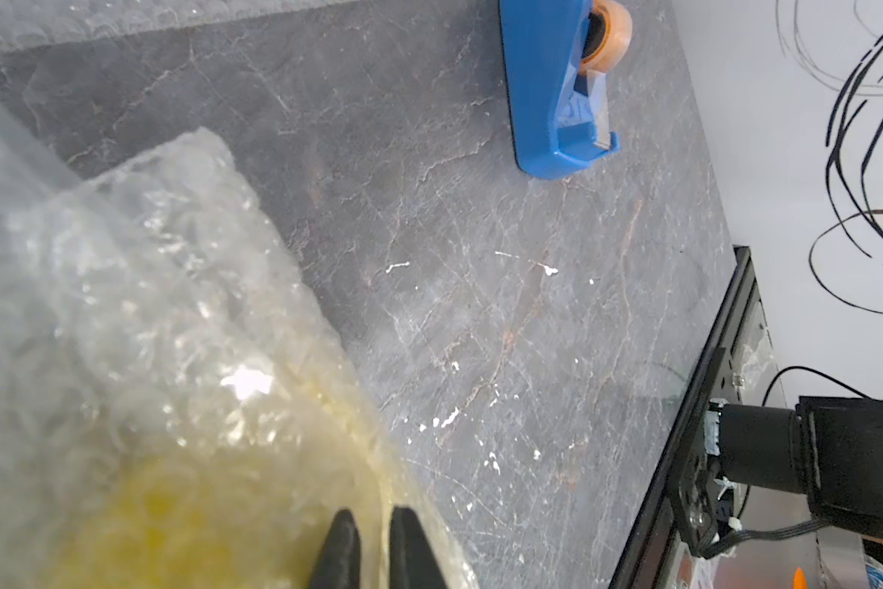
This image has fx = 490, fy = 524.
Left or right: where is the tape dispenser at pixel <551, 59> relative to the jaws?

right

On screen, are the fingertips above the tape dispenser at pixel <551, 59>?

no

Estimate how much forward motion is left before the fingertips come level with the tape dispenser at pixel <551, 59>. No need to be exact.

around 24 cm

